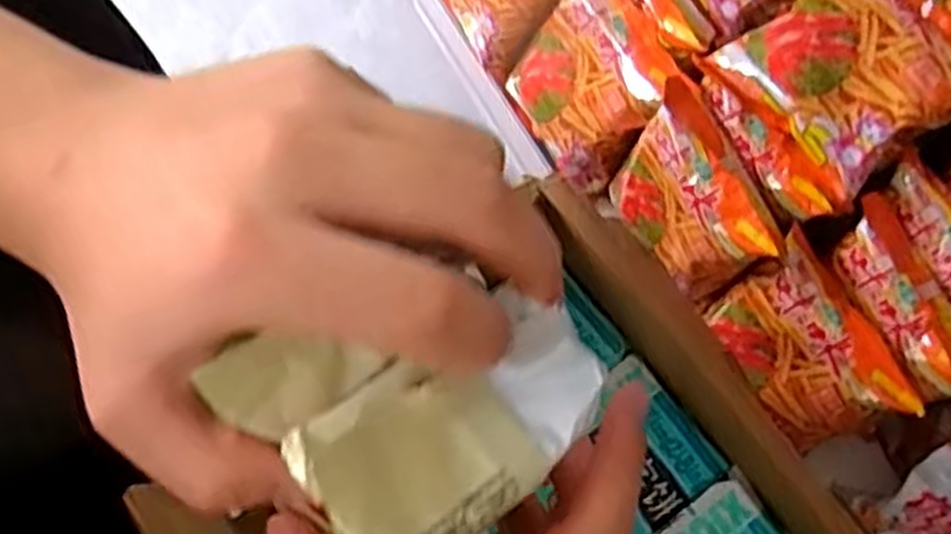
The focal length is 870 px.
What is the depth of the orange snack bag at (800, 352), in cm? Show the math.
Edges: (792, 227), (924, 415)
Physical span ≈ 15.5 cm
Span in the image = √((924 - 792)² + (415 - 227)²) = 230 px
Distance = focal length · physical span / span in the image = 870 · 15.5 / 230 = 58.6 cm
